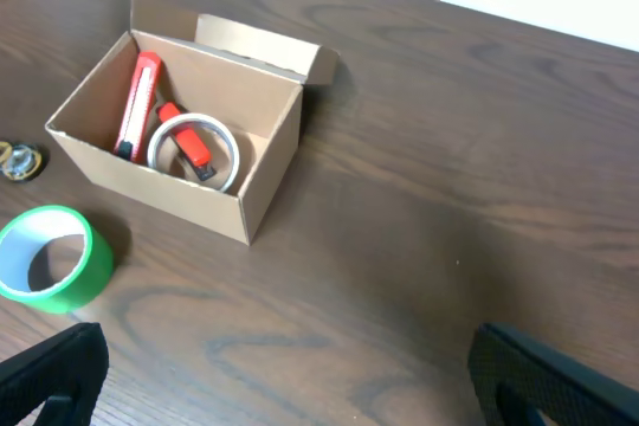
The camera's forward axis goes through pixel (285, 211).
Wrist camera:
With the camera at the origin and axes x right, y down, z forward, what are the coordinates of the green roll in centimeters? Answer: (-22.6, 1.1, 36.8)
